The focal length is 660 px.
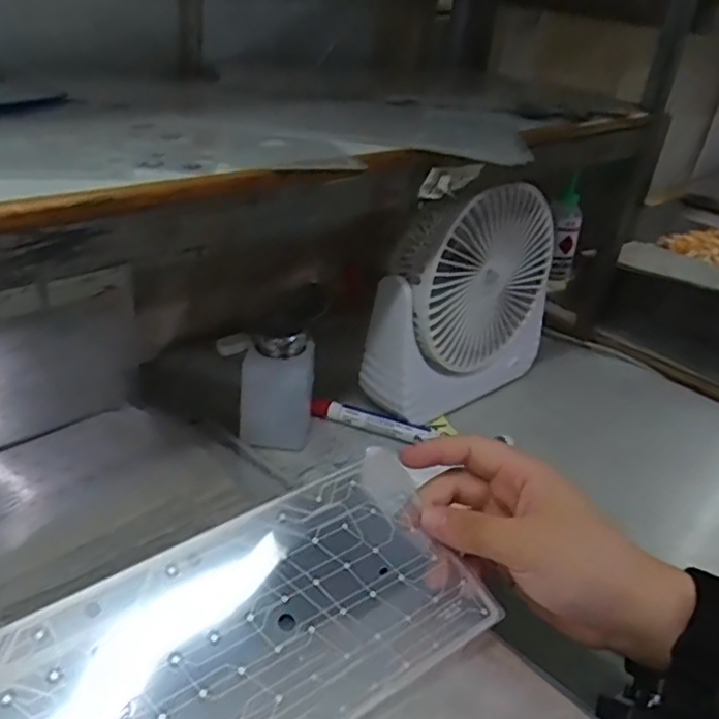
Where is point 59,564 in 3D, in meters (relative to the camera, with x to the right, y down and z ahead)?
(-0.171, 0.117, 0.378)

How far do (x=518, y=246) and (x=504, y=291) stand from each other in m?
0.043

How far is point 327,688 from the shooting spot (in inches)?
12.17

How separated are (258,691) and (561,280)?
0.809m

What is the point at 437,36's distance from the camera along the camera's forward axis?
754 mm

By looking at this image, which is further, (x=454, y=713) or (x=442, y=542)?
(x=442, y=542)

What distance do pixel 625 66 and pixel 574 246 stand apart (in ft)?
0.877

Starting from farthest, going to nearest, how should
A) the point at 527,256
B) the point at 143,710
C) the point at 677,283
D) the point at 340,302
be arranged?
the point at 677,283
the point at 340,302
the point at 527,256
the point at 143,710

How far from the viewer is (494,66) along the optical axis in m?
0.847

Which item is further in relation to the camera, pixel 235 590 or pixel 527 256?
pixel 527 256

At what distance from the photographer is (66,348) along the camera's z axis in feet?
1.633

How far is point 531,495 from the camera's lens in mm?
361

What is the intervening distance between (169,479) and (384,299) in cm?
22.0

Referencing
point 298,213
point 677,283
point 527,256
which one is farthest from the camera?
point 677,283

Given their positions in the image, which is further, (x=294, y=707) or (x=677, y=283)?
(x=677, y=283)

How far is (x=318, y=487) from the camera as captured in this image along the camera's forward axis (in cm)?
36.9

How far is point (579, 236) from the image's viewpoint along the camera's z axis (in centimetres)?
94.3

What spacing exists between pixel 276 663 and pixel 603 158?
2.072 feet

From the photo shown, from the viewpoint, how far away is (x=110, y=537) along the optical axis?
397 mm

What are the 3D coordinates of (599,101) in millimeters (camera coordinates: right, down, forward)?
(239, -256, 660)

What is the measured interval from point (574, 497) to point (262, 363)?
0.849 ft

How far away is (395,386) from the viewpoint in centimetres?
56.7

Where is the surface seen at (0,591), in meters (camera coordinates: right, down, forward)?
(-0.195, 0.126, 0.361)
